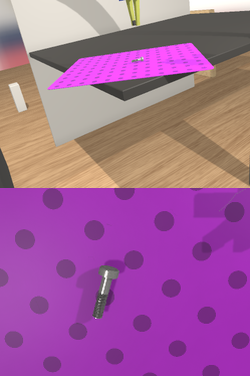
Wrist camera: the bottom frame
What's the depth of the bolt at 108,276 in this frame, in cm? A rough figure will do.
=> 19 cm
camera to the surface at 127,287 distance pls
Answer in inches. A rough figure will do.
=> 8 in
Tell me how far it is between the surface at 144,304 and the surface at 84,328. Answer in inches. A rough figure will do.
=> 2 in
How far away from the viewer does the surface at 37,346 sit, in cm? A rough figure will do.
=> 23 cm
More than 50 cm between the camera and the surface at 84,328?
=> No
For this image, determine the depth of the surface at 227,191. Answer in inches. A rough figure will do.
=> 7 in
